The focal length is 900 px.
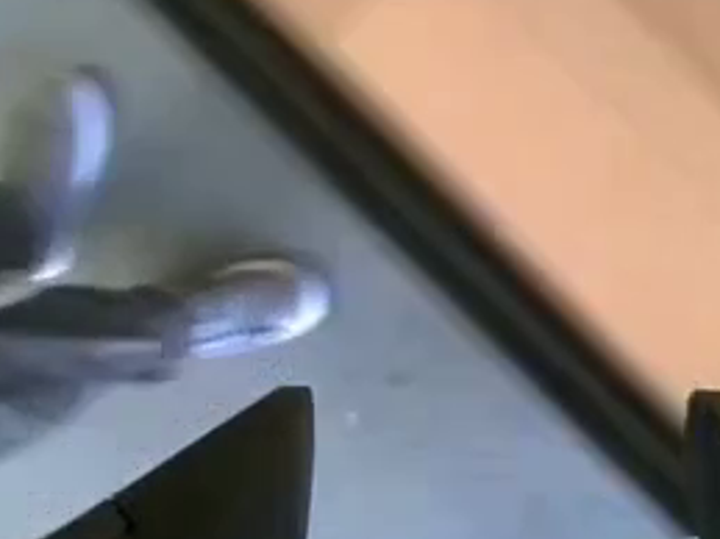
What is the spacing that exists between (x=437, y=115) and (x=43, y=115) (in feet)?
3.71

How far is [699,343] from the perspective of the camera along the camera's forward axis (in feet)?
0.86

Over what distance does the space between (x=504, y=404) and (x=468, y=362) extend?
0.253 ft

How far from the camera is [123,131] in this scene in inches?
49.11

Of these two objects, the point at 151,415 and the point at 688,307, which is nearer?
the point at 688,307

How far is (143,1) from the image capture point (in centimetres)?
28.3

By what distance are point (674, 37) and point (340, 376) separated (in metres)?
1.07

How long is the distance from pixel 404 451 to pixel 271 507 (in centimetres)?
123.4

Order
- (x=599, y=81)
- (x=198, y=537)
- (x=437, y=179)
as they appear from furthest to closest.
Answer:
(x=437, y=179) → (x=599, y=81) → (x=198, y=537)

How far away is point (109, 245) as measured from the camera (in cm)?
132.9

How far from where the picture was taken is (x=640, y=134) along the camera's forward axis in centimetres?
24.7

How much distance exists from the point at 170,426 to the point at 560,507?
0.59 m

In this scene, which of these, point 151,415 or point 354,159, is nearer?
point 354,159

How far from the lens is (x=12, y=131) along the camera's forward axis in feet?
4.31

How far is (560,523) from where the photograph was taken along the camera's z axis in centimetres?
126.0

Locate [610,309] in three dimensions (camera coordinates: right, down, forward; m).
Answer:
(0.076, 0.012, 0.267)

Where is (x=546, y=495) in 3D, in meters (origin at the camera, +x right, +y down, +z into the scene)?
(0.264, 0.319, 1.249)

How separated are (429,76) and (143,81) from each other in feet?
3.33

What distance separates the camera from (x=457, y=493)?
1.29m

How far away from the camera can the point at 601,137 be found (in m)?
0.25

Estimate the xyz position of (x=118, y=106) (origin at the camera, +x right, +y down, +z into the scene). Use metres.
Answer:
(-0.321, -0.218, 1.236)

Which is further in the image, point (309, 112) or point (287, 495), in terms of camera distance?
point (309, 112)

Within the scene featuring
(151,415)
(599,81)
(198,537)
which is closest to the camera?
(198,537)
